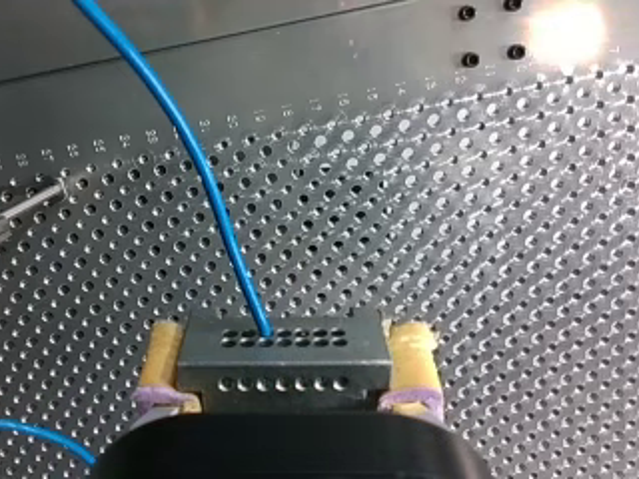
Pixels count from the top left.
pixel (306, 26) distance from viewpoint - 40.9 centimetres
distance from camera to the black connector at (282, 364) - 11.1 centimetres
pixel (548, 432) depth - 50.6 centimetres
pixel (510, 262) depth - 46.0 centimetres
distance from camera to pixel (32, 128) - 42.9 centimetres
camera range to pixel (130, 242) - 45.5 centimetres
